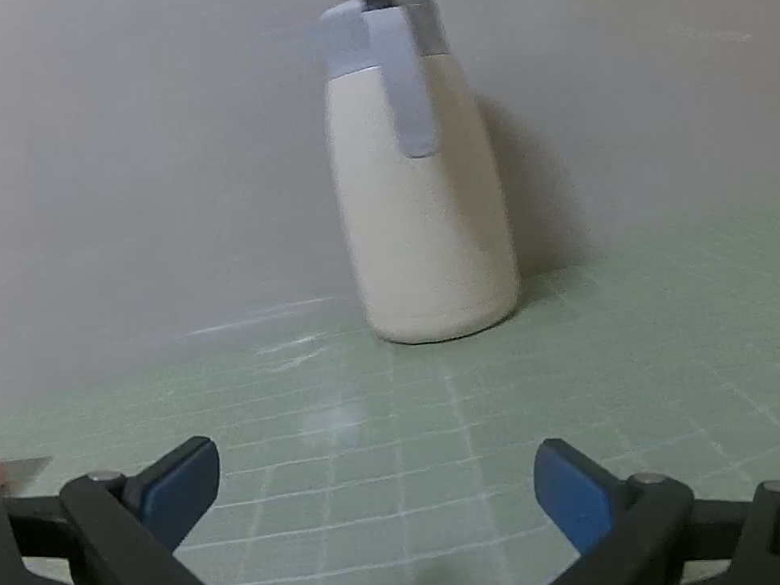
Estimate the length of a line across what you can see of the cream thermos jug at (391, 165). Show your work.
Physical span ~ 11.7 cm
Endpoints: (334, 177), (489, 145)
Span in the image = sqrt((489 - 334)**2 + (177 - 145)**2) = 158 px
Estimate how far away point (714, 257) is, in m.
0.47
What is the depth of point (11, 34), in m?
0.50
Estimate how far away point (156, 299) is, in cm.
57.2
